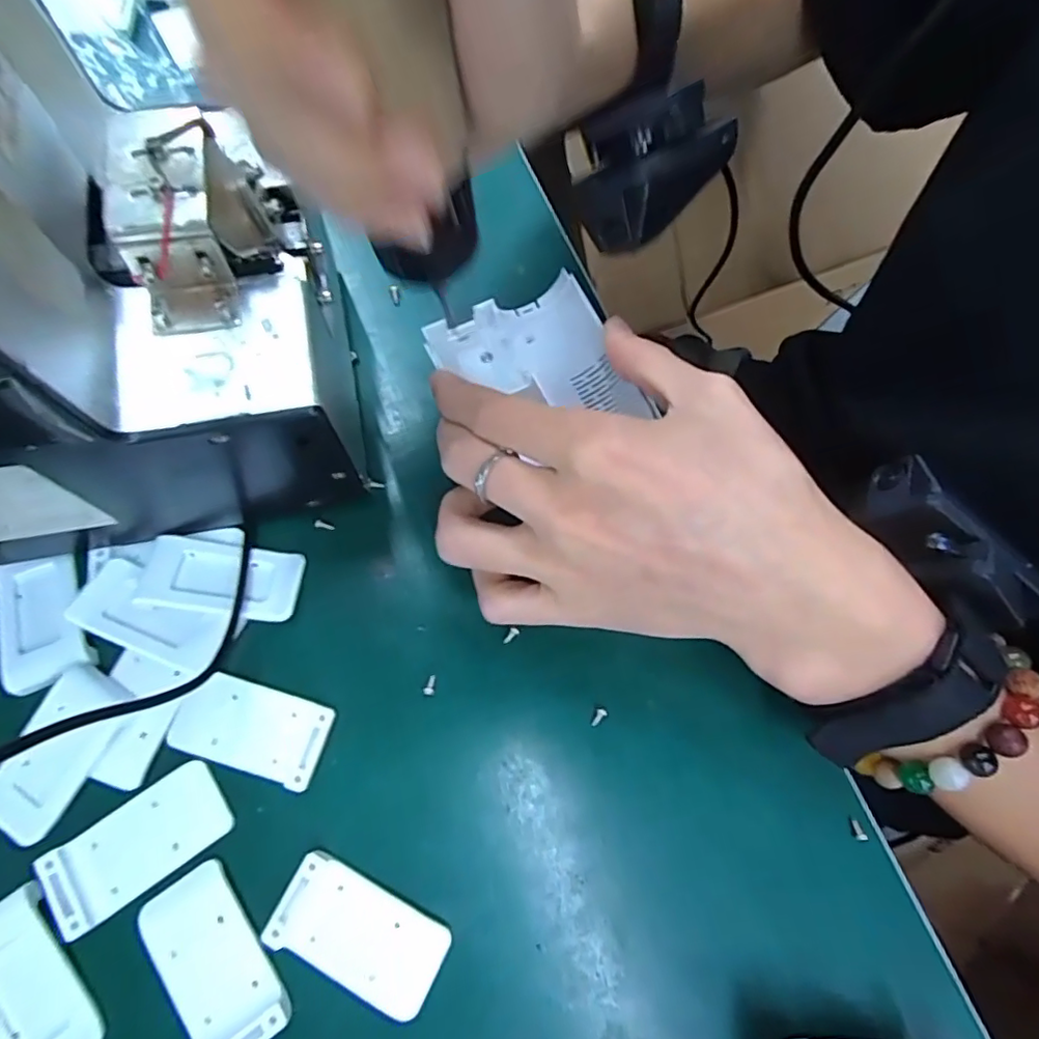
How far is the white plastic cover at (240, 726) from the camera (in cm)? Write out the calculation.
Endpoints: (181, 701), (323, 751)
Actual size ≈ 5.4 cm
Size in the image = sqrt((323 - 181)^2 + (751 - 701)^2) = 151 px
Focal length ≈ 580 px
Distance from the camera = focal length * actual size / size in the image = 580 * 5.4 / 151 = 20.7 cm
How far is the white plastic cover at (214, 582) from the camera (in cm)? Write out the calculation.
Endpoints: (143, 568), (299, 592)
Actual size ≈ 6.0 cm
Size in the image = sqrt((299 - 143)^2 + (592 - 568)^2) = 158 px
Distance from the camera = focal length * actual size / size in the image = 580 * 6.0 / 158 = 22.0 cm
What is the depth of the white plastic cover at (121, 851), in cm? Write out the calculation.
Endpoints: (48, 905), (221, 792)
Actual size ≈ 7.0 cm
Size in the image = sqrt((221 - 48)^2 + (905 - 792)^2) = 207 px
Distance from the camera = focal length * actual size / size in the image = 580 * 7.0 / 207 = 19.6 cm
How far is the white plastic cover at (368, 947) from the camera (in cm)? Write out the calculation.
Endpoints: (283, 893), (434, 981)
Actual size ≈ 5.7 cm
Size in the image = sqrt((434 - 283)^2 + (981 - 893)^2) = 175 px
Distance from the camera = focal length * actual size / size in the image = 580 * 5.7 / 175 = 18.9 cm
